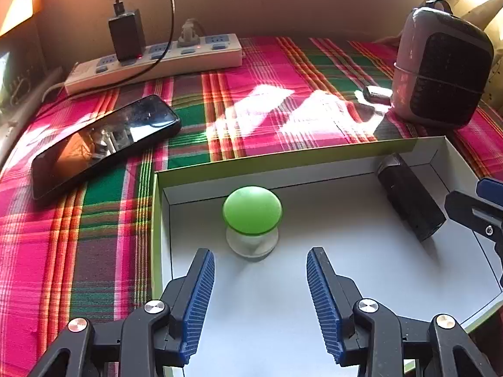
Which way must the camera pan, left or right, for the black phone at pixel (147,122) to leave the frame without ever passing the middle?
Answer: right
If motion from the black phone at pixel (147,122)'s position to the green knob at pixel (251,210)'s position continued one more equal step, would it end up to the right or left of the green knob at pixel (251,210)?
Answer: right
If the green knob at pixel (251,210) and the black phone at pixel (147,122) swapped places, would the green knob at pixel (251,210) end up farther from the camera than it is now?
Answer: yes
Compared with the left side of the image, does the right side show less or more of the plaid cloth at pixel (43,268)?
Answer: less
